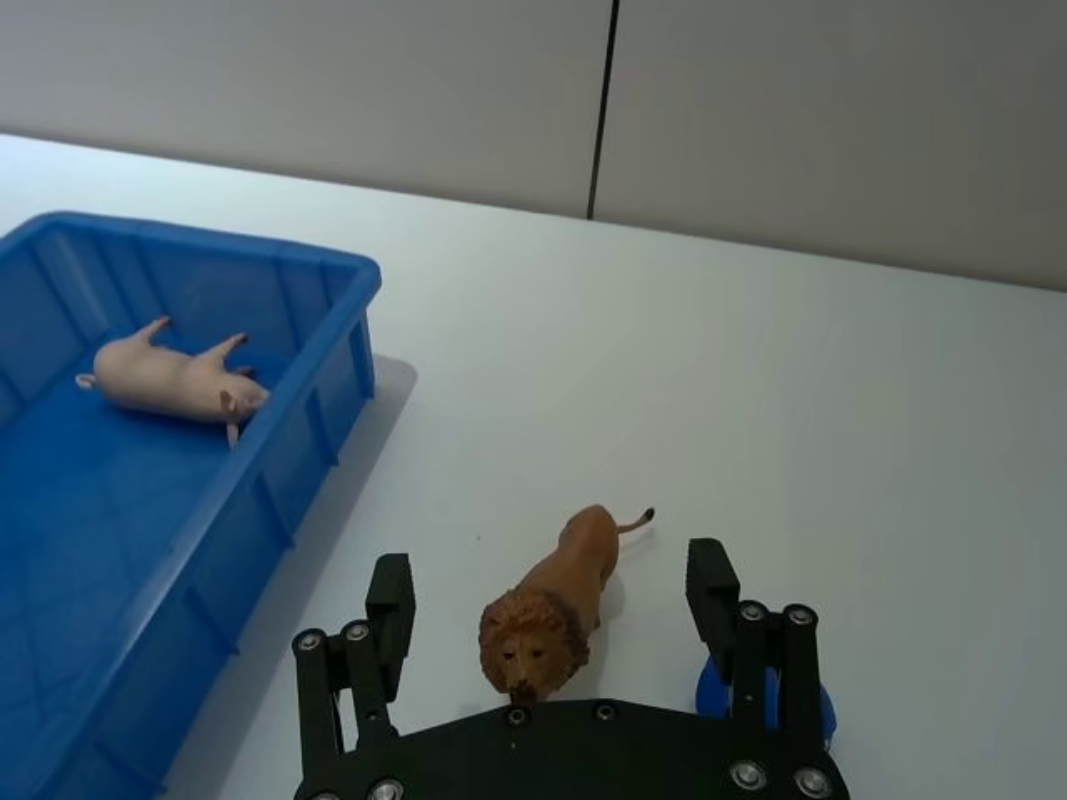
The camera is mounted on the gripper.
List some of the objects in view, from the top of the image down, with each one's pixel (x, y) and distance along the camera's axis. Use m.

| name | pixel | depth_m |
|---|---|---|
| pink pig figurine | [132, 372] | 0.303 |
| blue plastic bin | [137, 552] | 0.271 |
| brown lion figurine | [532, 639] | 0.202 |

